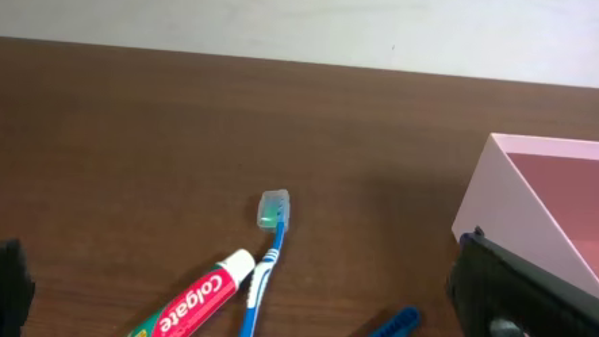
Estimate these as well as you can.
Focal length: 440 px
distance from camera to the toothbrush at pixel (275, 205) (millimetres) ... 348
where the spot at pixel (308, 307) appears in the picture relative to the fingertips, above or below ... below
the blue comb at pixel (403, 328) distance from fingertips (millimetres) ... 221
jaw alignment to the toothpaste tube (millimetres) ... left 42, down 149
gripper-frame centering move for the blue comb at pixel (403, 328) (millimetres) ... right 97, down 167
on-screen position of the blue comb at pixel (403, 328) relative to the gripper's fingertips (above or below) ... below
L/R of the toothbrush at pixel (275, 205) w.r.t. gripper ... right
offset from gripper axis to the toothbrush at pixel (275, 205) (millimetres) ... right 24, down 152
